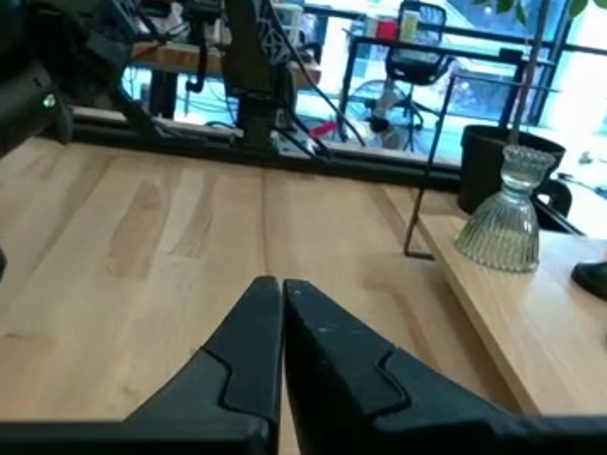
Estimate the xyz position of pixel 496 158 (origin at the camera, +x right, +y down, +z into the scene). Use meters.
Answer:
(0.229, -0.083, 0.698)

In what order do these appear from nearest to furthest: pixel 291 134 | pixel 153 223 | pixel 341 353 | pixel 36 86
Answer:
pixel 341 353
pixel 36 86
pixel 153 223
pixel 291 134

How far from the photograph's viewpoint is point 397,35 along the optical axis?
3811mm

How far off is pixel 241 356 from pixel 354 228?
0.56 metres

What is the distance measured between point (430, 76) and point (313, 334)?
3.89 metres

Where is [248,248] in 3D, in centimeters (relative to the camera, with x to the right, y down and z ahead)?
(-5.4, 2.0, 53.5)

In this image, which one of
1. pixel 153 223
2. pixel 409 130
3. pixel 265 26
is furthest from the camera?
pixel 409 130

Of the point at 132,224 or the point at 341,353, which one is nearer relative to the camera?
the point at 341,353

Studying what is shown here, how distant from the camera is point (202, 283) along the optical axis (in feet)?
1.50

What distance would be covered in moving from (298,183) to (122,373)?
1.413ft

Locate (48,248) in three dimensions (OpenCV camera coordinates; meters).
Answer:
(-0.221, 0.019, 0.461)

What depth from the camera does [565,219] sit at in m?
0.74

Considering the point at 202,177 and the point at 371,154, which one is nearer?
the point at 202,177

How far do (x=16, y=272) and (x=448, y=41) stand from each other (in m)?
3.94

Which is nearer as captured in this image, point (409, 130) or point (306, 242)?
point (306, 242)

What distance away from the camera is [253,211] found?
624 mm

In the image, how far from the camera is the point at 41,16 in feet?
0.93

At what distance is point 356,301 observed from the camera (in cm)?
48.1

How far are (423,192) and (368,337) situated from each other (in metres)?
0.66

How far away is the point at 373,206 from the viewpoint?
705mm

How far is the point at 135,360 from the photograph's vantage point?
0.35 metres

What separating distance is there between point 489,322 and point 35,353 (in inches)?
11.97

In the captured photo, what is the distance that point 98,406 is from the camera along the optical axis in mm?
311
